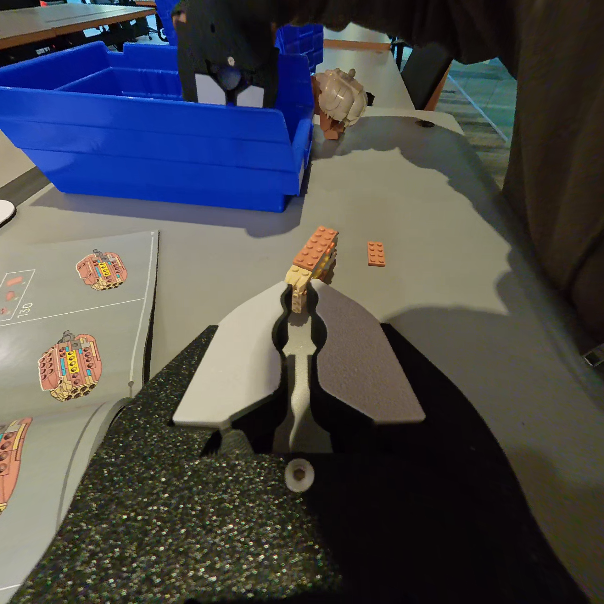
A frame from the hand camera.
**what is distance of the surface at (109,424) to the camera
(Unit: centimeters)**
Roughly 12.1 centimeters from the viewpoint.

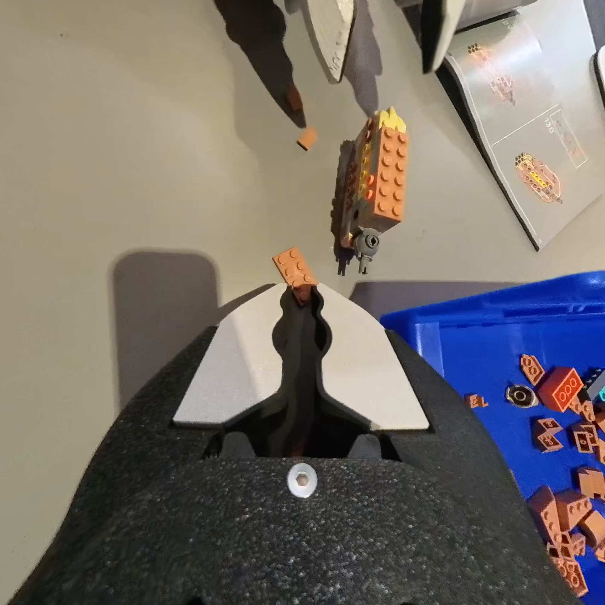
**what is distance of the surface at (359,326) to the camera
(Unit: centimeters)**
Roughly 9.7 centimeters from the viewpoint.

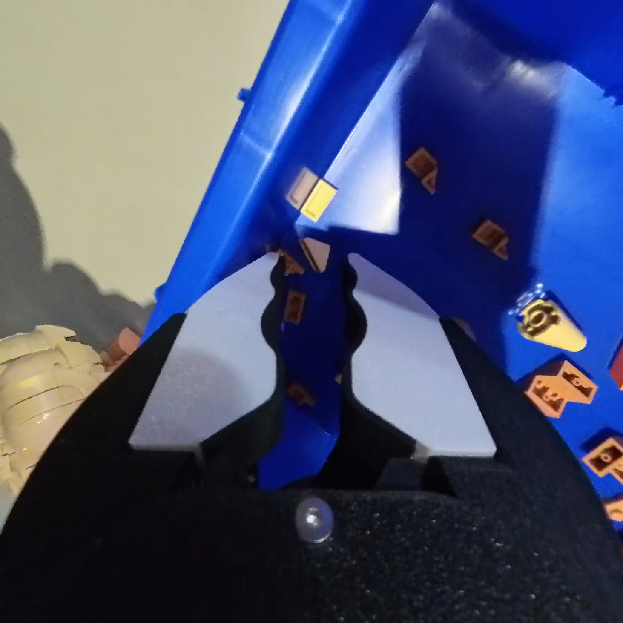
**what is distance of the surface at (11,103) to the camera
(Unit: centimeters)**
Roughly 16.4 centimeters from the viewpoint.

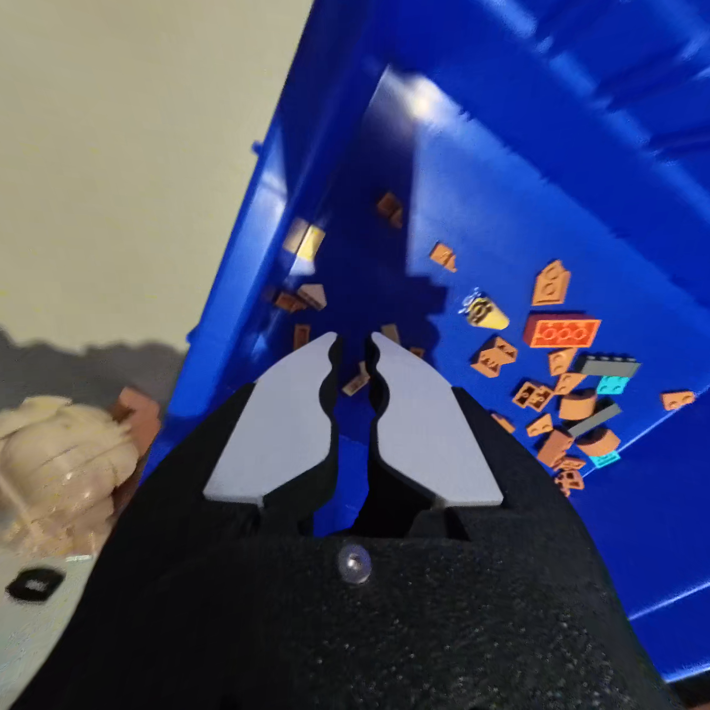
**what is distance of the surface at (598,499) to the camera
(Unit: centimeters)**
Roughly 21.6 centimeters from the viewpoint.

